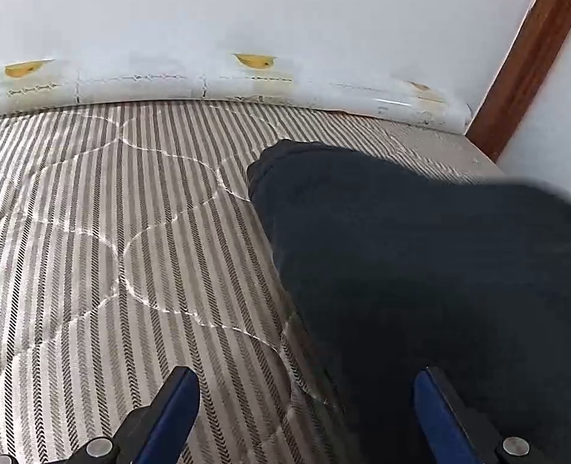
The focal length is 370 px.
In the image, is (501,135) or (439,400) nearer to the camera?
(439,400)

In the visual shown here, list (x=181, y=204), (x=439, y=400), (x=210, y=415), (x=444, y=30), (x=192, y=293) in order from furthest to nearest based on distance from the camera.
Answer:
(x=444, y=30) > (x=181, y=204) > (x=192, y=293) > (x=210, y=415) > (x=439, y=400)

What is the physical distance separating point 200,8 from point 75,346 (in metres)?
0.357

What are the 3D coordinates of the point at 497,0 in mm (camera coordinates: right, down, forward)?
(323, -381, 438)

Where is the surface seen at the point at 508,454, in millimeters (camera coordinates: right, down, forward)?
(46, 45, 57)

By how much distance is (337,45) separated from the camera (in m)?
0.435

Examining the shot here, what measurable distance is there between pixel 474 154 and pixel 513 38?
0.253 meters

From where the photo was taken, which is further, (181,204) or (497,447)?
(181,204)

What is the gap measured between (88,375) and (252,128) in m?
0.265

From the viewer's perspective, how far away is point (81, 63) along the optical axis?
31.0cm

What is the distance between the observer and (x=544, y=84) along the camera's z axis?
513 millimetres

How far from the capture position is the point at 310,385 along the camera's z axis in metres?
0.172

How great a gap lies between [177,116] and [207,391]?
266 millimetres

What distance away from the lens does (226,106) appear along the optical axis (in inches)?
14.73

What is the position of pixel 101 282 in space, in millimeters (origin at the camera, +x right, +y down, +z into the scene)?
(-101, 25, 185)

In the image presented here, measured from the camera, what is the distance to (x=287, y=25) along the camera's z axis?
0.397 m

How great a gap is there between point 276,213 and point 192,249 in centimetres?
6.5

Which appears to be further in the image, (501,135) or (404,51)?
(501,135)

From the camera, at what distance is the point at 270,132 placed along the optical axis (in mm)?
352

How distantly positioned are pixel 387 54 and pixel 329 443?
48.3 centimetres

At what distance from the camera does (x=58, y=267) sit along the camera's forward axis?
0.183 metres

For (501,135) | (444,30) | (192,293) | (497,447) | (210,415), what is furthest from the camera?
(501,135)

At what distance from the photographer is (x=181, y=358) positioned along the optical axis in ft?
0.545
